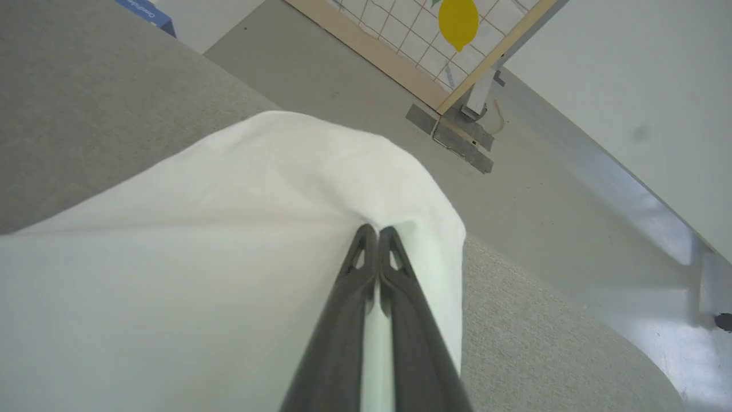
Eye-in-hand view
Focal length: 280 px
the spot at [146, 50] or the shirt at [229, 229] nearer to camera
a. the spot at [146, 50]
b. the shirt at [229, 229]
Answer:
b
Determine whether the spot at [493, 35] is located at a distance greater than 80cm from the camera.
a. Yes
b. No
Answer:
b
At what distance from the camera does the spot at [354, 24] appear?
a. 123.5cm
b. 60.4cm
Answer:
b
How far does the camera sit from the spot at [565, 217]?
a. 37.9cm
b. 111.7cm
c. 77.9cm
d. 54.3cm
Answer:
c
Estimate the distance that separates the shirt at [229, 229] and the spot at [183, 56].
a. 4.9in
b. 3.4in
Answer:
a
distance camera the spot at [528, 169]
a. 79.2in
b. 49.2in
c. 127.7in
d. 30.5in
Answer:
d
